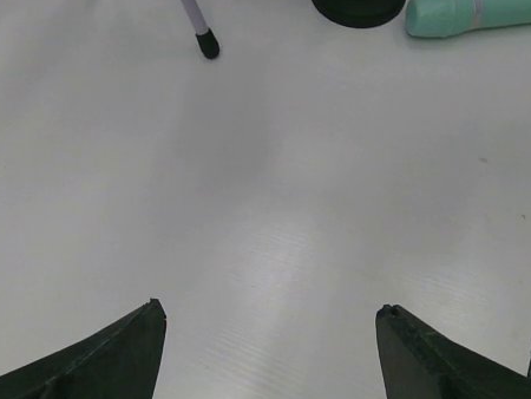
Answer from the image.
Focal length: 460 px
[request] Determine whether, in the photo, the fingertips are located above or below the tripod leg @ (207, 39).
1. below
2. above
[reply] 1
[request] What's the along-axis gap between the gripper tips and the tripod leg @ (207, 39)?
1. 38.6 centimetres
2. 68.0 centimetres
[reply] 1
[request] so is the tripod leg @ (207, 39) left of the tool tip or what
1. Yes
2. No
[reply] 1
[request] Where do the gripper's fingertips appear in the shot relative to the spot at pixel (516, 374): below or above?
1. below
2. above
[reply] 2
